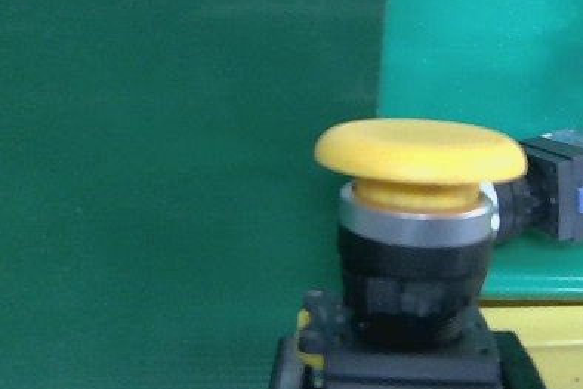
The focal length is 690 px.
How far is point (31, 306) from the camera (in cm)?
16.0
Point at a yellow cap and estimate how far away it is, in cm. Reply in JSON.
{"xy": [410, 164], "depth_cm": 12.7}
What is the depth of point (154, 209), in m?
0.162
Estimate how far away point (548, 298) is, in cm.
23.7
